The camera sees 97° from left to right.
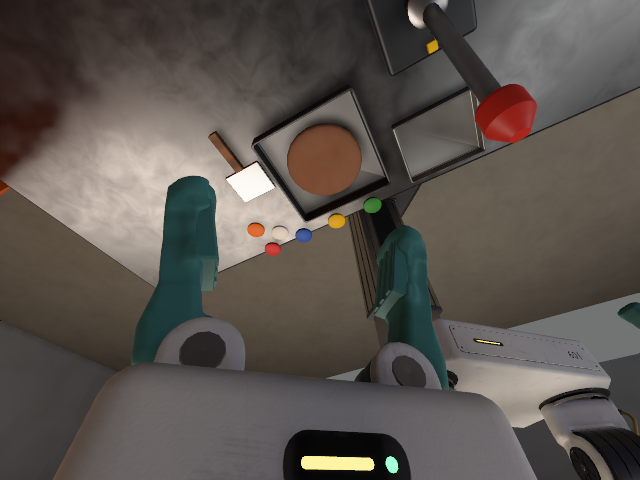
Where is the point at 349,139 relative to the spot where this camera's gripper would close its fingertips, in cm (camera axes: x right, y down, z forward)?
(6.5, -19.2, 43.8)

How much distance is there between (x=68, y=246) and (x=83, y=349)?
4.563ft

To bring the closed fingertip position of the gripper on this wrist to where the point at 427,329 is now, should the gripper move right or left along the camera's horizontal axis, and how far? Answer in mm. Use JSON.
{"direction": "right", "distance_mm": 40}

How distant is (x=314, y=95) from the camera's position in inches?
20.83

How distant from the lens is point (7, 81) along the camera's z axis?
49.5 cm

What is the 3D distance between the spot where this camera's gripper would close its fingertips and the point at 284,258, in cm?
187.1

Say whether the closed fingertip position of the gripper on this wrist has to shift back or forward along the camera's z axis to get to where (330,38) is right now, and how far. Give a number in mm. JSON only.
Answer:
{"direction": "forward", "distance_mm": 351}

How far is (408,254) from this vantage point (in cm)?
11.2

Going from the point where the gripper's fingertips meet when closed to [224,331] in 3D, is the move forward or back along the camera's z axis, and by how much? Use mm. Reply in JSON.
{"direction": "back", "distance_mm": 57}

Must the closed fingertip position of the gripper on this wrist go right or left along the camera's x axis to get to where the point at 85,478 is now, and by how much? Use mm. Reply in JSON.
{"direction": "left", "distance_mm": 20}

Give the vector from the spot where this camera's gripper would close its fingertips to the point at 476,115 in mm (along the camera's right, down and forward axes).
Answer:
(194, -141, 214)

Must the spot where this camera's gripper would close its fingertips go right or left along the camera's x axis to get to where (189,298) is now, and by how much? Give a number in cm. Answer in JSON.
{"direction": "left", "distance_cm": 2.6}

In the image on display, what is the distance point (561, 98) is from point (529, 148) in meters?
1.187

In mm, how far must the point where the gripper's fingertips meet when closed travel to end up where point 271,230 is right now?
622

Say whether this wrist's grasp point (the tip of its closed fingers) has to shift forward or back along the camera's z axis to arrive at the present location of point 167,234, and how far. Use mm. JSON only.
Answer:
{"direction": "back", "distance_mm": 37}

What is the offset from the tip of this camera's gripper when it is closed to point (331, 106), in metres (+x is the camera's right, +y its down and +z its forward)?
(0.029, -0.247, 0.415)

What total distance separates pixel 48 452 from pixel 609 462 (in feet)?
11.370

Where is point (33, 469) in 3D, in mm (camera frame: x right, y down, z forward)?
(-2185, 1751, 2148)

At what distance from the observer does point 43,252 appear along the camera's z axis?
6.074ft

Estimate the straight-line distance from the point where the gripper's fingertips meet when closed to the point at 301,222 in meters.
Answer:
0.599
